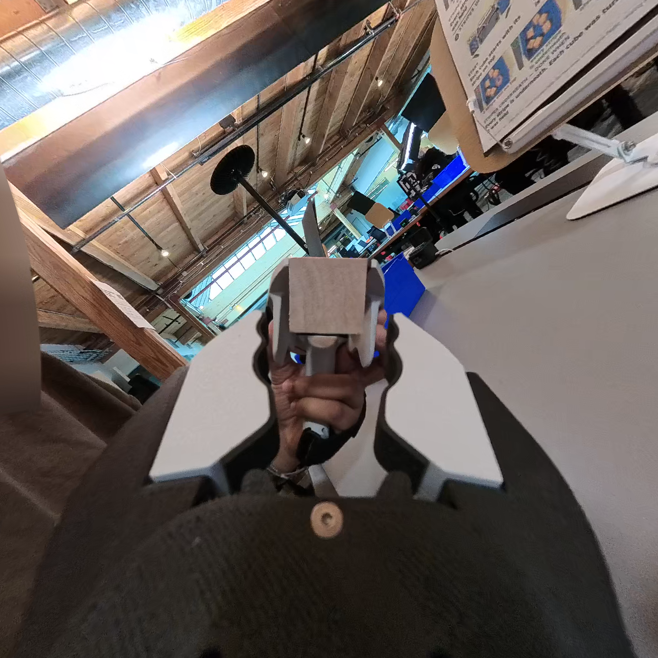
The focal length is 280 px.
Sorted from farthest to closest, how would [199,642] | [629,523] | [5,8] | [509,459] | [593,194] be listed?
[5,8]
[593,194]
[629,523]
[509,459]
[199,642]

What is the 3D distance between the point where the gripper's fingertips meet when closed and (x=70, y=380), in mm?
314

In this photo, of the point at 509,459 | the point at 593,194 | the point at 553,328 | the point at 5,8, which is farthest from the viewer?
the point at 5,8

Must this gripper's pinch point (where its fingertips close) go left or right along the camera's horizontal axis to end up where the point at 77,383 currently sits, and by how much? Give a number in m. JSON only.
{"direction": "left", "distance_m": 0.267}

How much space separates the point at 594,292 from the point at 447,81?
0.370 meters

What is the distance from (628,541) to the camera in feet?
0.410

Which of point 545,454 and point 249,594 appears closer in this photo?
point 249,594

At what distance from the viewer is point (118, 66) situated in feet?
5.533

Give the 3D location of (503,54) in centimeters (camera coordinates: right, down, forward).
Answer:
(20.7, -32.7, 32.9)

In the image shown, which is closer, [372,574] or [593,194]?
[372,574]

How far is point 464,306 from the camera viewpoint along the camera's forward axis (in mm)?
429

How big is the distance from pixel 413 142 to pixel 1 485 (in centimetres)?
248.1

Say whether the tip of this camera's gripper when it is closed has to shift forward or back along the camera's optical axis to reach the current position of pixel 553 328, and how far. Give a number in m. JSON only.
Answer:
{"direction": "forward", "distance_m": 0.112}

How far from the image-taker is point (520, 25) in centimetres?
30.5

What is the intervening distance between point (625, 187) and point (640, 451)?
366 millimetres

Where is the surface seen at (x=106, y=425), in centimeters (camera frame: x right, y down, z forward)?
(-23.4, 10.2, 29.0)

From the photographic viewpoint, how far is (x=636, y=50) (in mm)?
240

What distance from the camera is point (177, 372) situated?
89 mm

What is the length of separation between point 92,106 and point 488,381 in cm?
279.0

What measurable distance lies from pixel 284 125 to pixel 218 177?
3908 mm

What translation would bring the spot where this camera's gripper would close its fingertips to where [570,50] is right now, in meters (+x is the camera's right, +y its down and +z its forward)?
(0.242, -0.271, 0.130)

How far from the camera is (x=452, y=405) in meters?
0.080

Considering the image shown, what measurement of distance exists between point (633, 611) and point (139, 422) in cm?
19.7

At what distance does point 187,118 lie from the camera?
2202 millimetres

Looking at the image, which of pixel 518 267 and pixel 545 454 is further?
pixel 518 267

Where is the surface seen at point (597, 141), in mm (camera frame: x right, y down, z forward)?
(354, -247, 363)

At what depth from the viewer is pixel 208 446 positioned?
6.7 cm
